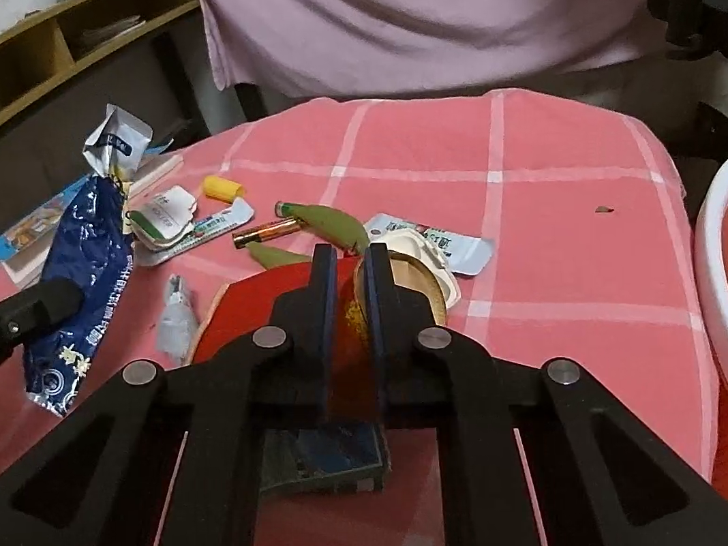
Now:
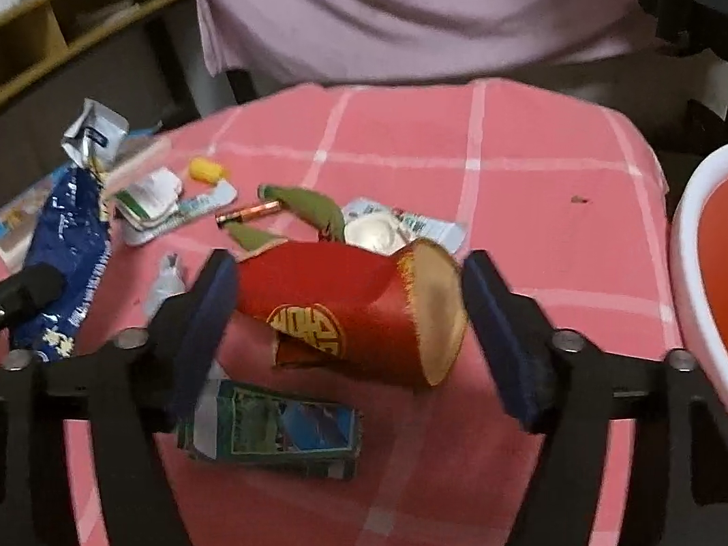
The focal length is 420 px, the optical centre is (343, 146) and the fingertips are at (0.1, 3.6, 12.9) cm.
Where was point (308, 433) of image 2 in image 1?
[330, 455]
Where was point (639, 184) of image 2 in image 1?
[662, 191]
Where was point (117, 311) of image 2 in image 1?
[132, 334]
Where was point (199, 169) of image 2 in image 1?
[213, 187]
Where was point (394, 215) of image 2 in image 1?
[418, 232]
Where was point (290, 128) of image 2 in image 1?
[305, 143]
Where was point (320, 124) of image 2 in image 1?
[337, 139]
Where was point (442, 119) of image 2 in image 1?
[461, 131]
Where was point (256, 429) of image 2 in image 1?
[273, 459]
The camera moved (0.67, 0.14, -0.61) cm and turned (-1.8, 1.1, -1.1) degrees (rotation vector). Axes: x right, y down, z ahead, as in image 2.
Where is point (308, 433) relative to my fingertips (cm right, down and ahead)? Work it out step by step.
In image 1: (330, 455)
Lens distortion: too large to triangulate
Estimated depth ≈ 11.2 cm
Right of the camera ≈ -1.1 cm
Down from the camera ≈ 9.2 cm
From the fingertips = (right, down, depth) - fingertips = (-1.1, 9.2, 11.2) - (0.1, 3.6, 12.9) = (-1.2, 5.6, -1.7) cm
Between the fingers? no
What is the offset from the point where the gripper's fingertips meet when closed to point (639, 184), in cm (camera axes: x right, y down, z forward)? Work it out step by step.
In image 1: (662, 191)
Lens distortion: too large to triangulate
Estimated depth ≈ 20.0 cm
Right of the camera ≈ 17.2 cm
Down from the camera ≈ 2.2 cm
From the fingertips = (right, down, depth) - fingertips = (17.2, 2.2, 20.0) - (0.1, 3.6, 12.9) = (17.1, -1.4, 7.1) cm
Between the fingers? no
